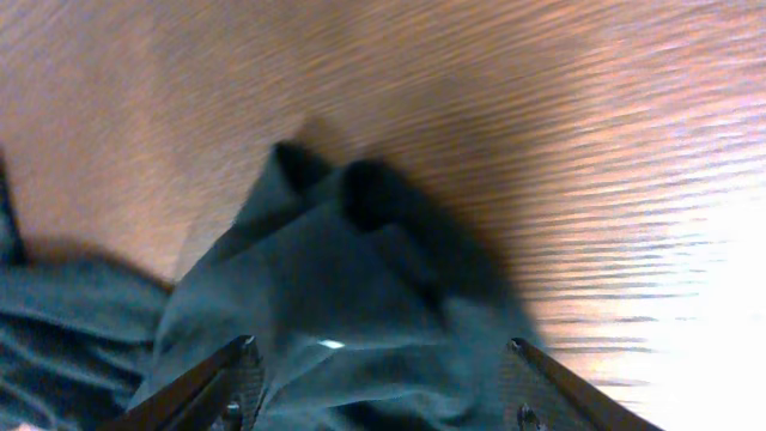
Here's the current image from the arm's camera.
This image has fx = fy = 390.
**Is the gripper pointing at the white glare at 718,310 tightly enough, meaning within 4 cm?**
nope

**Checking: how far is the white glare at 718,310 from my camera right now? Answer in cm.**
9.0

